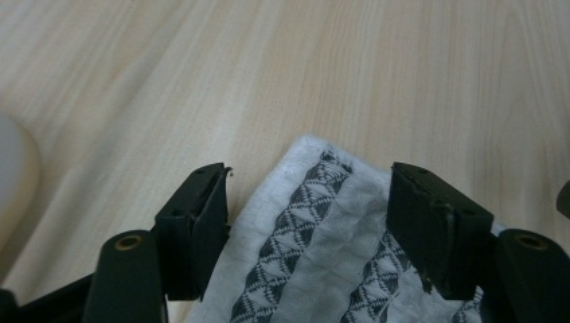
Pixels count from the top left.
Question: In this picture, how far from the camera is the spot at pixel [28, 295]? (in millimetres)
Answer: 96 millimetres from the camera.

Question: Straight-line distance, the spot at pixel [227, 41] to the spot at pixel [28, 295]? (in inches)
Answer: I'd say 5.0 inches.

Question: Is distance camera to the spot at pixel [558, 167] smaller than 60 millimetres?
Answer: No.

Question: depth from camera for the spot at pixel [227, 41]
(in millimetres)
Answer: About 144 millimetres.

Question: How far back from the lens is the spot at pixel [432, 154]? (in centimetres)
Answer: That's 13.0 centimetres.

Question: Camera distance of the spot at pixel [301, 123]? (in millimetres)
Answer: 130 millimetres.

